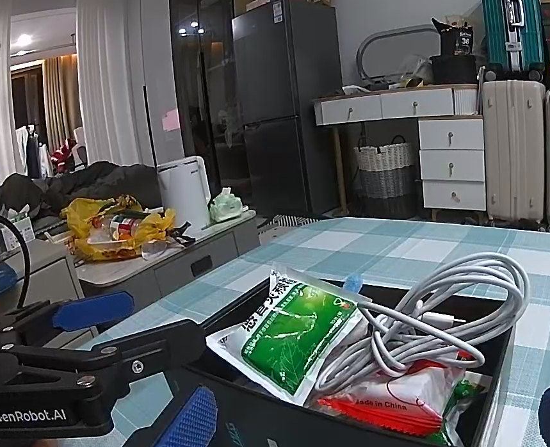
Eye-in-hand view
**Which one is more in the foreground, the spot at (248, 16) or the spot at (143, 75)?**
The spot at (248, 16).

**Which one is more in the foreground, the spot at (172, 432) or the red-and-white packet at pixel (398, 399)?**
The spot at (172, 432).

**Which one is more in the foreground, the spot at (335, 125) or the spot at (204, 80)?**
The spot at (335, 125).

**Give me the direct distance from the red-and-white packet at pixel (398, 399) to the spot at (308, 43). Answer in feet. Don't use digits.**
Eight feet.

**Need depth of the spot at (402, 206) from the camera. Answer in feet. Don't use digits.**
Seven feet.

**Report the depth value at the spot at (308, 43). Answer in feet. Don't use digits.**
Eight feet.

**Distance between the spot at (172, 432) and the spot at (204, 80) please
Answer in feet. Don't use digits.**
Ten feet.

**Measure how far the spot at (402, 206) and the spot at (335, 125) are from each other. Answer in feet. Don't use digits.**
Two feet.

